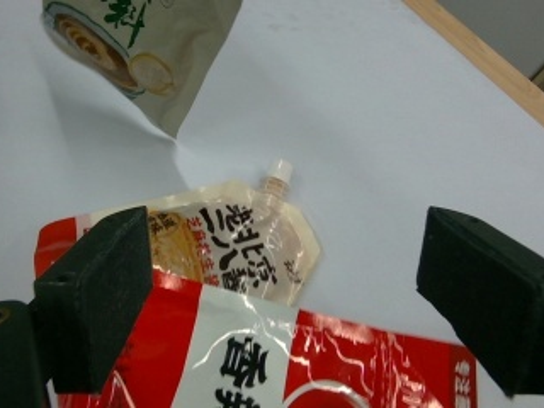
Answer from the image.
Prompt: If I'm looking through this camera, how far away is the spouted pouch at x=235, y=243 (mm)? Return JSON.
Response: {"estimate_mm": 228}

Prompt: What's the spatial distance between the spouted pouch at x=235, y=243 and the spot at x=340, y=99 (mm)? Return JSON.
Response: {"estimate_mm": 179}

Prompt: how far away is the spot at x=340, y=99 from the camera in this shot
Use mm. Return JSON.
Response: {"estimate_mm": 334}

